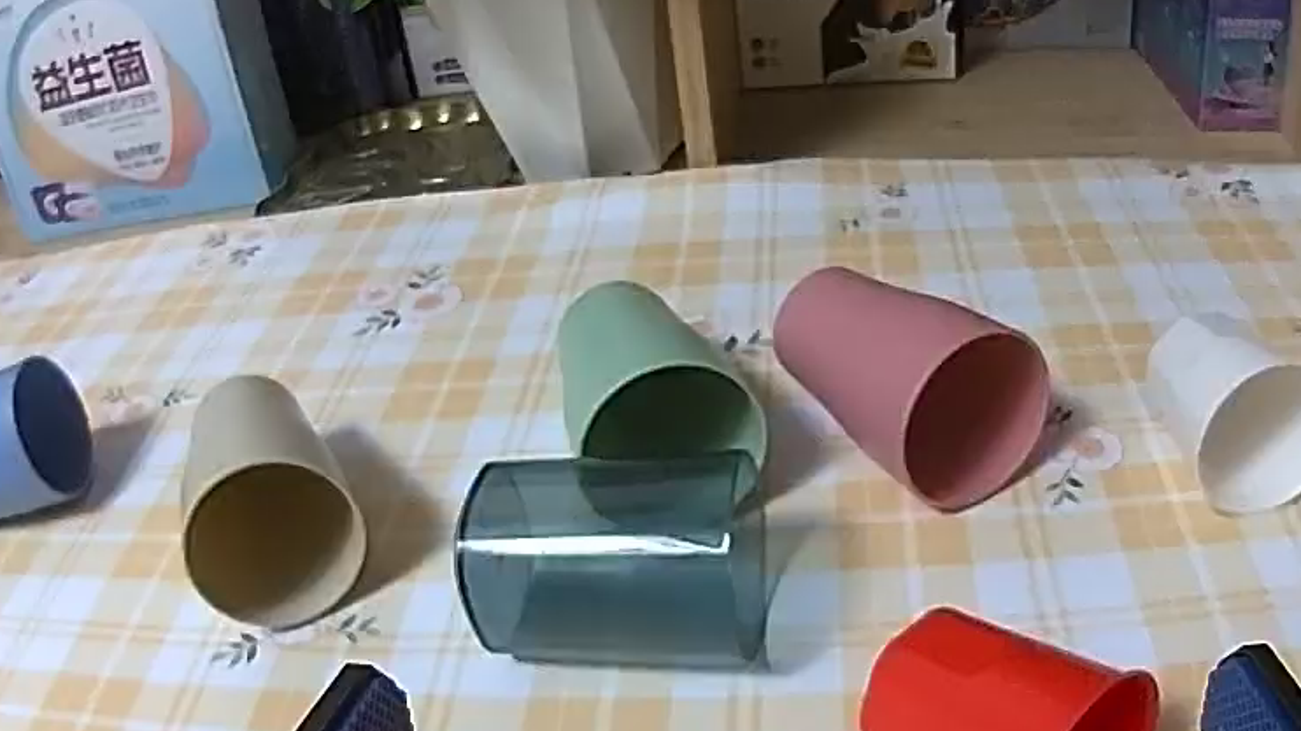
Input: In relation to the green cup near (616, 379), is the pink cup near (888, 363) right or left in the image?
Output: right
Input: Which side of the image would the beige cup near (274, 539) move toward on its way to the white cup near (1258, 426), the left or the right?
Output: right
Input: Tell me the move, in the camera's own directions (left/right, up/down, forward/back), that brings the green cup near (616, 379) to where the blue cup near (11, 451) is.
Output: left by 294 millimetres, down by 31 millimetres, forward by 23 millimetres
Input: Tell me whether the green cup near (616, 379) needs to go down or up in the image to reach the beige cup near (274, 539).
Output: down
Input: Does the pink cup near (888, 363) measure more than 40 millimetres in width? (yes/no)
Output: yes
